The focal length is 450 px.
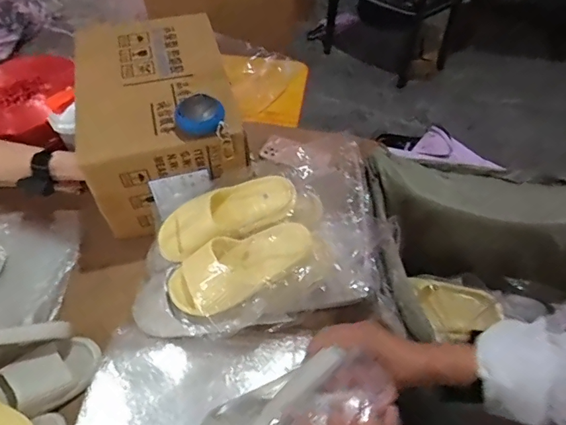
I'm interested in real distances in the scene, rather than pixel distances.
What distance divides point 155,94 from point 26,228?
0.360 meters

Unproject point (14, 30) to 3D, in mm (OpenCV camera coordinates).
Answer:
(-1205, -814, 1998)

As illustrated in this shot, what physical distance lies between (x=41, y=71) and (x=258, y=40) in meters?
1.015

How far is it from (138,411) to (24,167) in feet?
1.683

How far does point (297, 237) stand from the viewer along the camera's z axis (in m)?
0.682

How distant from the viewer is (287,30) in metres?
1.817

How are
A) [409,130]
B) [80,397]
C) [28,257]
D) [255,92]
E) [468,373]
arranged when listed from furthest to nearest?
[409,130]
[255,92]
[28,257]
[80,397]
[468,373]

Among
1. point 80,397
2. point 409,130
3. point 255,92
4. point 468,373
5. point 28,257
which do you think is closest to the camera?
point 468,373

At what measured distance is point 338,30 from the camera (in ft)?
7.366

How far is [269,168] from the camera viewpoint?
96.3 cm

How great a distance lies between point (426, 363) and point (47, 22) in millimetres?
2332

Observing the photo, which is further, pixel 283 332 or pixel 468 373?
pixel 283 332

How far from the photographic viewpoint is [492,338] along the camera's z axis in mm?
468

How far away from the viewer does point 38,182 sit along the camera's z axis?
2.850 feet

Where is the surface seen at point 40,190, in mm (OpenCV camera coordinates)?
(-474, -42, 871)

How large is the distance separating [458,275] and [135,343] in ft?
2.140

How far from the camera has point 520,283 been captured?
0.892 meters

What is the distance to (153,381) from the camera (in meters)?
0.703

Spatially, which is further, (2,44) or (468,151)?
(2,44)

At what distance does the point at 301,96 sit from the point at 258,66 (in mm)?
185

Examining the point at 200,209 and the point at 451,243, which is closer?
the point at 200,209

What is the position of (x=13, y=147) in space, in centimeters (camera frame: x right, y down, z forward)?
(-52.4, -12.7, 86.6)

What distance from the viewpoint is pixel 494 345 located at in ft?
1.518
